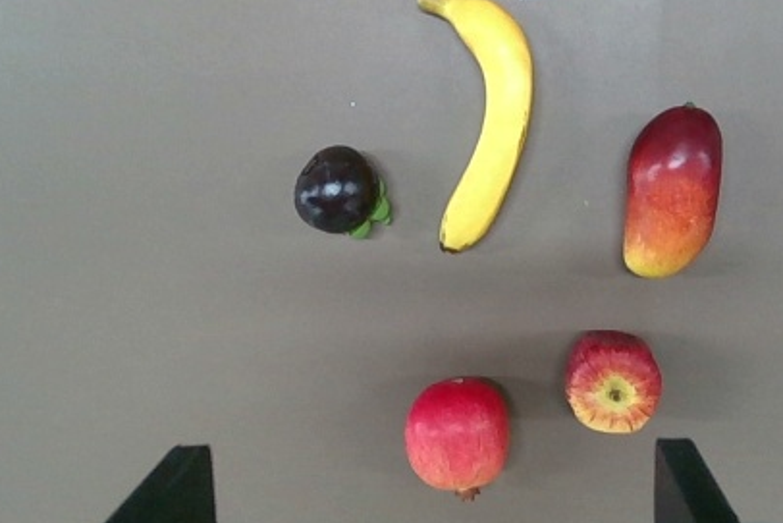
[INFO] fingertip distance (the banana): 386 millimeters
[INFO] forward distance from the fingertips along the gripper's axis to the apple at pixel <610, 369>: 329 millimeters
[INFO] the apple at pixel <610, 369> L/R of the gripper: right
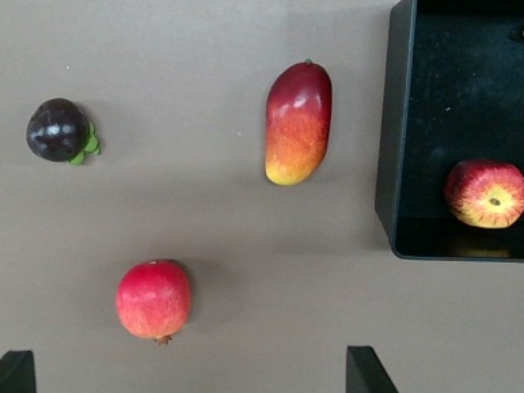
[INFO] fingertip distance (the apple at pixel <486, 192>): 417 millimeters
